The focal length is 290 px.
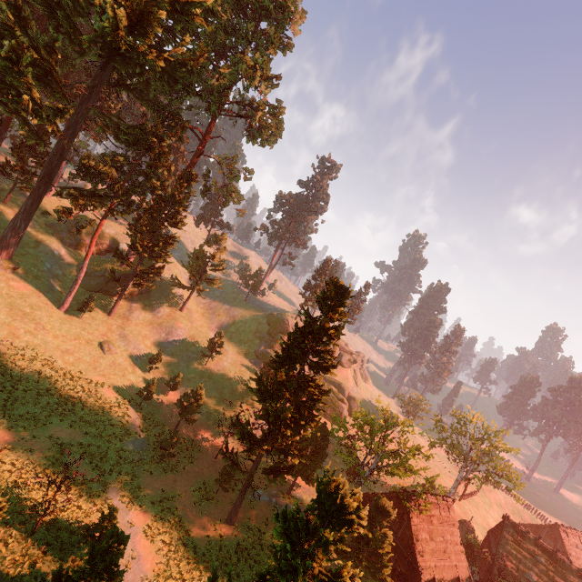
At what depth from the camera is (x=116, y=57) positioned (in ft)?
110

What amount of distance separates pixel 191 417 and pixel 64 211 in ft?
93.8

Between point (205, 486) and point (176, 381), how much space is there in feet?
44.6

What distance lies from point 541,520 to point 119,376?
88729mm

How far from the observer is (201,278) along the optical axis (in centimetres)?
5397

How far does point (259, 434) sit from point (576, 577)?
38.6 metres

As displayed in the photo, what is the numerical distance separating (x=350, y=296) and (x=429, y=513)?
2408 cm

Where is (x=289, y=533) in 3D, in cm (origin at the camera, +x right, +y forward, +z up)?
(-7, 1488, -1239)

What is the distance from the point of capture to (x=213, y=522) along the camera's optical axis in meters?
26.5

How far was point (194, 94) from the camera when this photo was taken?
1508 inches

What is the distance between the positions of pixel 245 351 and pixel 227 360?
6554mm

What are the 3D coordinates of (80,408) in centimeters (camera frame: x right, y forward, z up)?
(-2049, 2833, -1146)

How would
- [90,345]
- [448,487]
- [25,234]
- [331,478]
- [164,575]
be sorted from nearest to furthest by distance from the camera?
[331,478]
[164,575]
[90,345]
[25,234]
[448,487]

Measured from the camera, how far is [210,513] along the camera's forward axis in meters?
27.2

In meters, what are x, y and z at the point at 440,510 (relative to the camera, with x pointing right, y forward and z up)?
(16.02, 31.16, -23.51)

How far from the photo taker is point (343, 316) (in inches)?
1066

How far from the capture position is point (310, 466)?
33.0 metres

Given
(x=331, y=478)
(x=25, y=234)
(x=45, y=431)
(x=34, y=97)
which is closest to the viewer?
(x=331, y=478)

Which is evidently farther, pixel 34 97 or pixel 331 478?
pixel 34 97

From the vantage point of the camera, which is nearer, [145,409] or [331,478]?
[331,478]

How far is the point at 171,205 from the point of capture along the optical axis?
42.5m

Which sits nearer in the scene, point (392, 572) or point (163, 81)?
point (392, 572)

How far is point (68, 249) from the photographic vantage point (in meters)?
47.9
